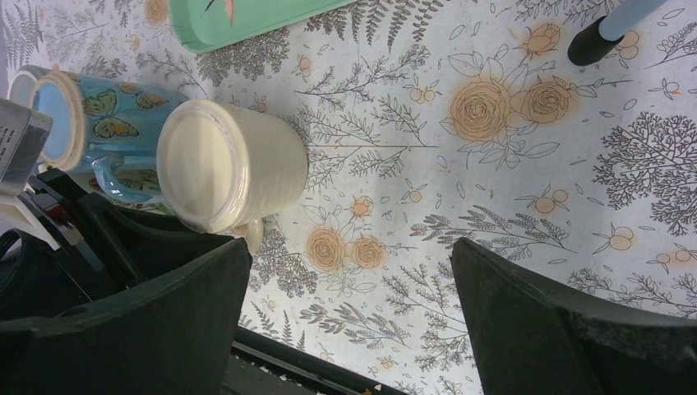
**Question:** If the gripper moved a little to the right in this view, would it get closer to the light blue mug located at [109, 114]?
**Answer:** No

**Question:** Once the photo is flipped top to bottom, which side of the frame holds the handle located at [108, 164], right or left?
**Answer:** Left

